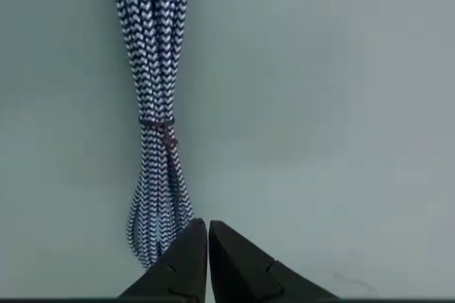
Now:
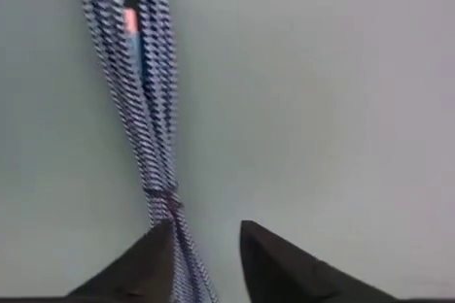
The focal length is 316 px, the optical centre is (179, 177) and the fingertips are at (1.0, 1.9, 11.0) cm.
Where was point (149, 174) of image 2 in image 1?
[147, 102]
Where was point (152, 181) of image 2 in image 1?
[149, 112]
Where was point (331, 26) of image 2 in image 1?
out of view
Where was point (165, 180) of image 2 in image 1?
[163, 112]
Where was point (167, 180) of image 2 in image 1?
[165, 112]
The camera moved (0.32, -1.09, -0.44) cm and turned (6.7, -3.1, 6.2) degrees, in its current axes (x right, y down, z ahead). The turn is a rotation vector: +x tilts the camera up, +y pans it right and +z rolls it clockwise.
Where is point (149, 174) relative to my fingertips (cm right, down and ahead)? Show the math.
Same point in image 1: (147, 102)
Lens distortion: small
With the camera's turn undone = (147, 102) rotated by (-6.7, 3.1, -6.2) degrees = (159, 143)
Disparity in y = 143 - 174 = -31 px
Pixels from centre = 143 - 177 = -34 px
Depth = (focal length * move down - pixels from centre * move ahead) / disparity = (316 * (-1.09) - (-34) * (-0.44)) / (-31) = (-344.44 - 14.96) / (-31) = -359.4 / (-31) = 11.6 cm
Right of the camera = (x - centre x) * depth / focal length = (149 - 179) * 11.6 / 316 = -1.1 cm
Down from the camera = (y - centre y) * depth / focal length = (174 - 177) * 11.6 / 316 = -0.1 cm
From the fingertips = (right, down, depth) - fingertips = (-1.1, -0.1, 11.6) - (1.0, 1.9, 11.0) = (-2.1, -2.0, 0.6) cm
Between the fingers? maybe
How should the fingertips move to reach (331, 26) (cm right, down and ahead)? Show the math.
Same point in image 1: out of view, so can't triangulate
Estimated depth ≈ 11.0 cm
Right of the camera = (x - centre x) * depth / focal length = (331 - 179) * 11.0 / 316 = 5.3 cm
Down from the camera = (y - centre y) * depth / focal length = (26 - 177) * 11.0 / 316 = -5.3 cm
From the fingertips = (right, down, depth) - fingertips = (5.3, -5.3, 11.0) - (1.0, 1.9, 11.0) = (4.3, -7.2, 0.0) cm
Between the fingers? no
